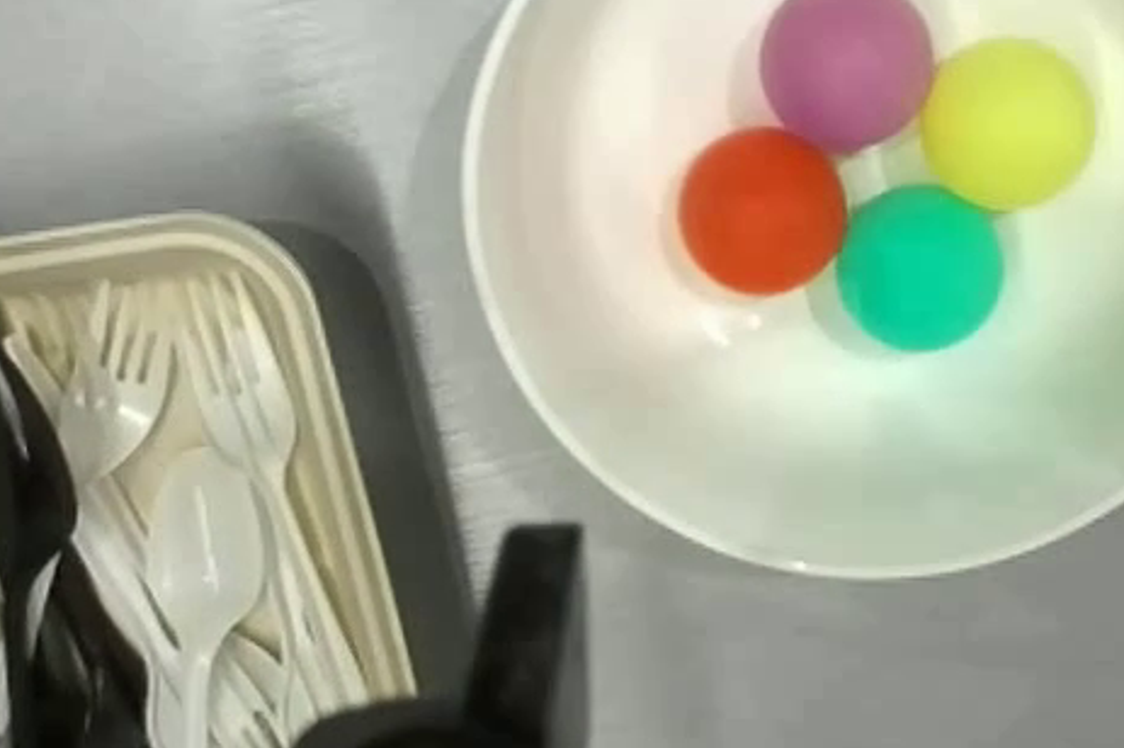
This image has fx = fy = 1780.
[INFO] width across the green ball at [923, 270]: 4 cm
[INFO] required jaw opening for the yellow ball at [1011, 125]: 4 cm
[INFO] width of the red ball at [763, 210] in scene: 4 cm
[INFO] the white bowl at [950, 484] depth estimate: 43 cm
